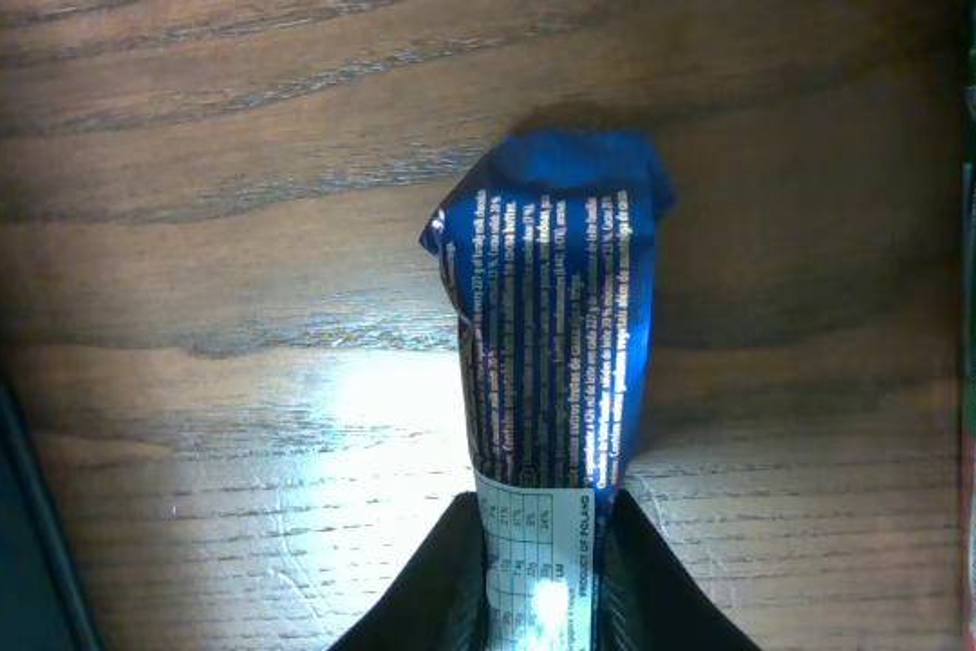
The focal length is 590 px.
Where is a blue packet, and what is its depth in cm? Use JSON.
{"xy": [541, 228], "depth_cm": 6.9}
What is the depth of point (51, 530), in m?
0.128
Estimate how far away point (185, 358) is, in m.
0.114
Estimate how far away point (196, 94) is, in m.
0.100
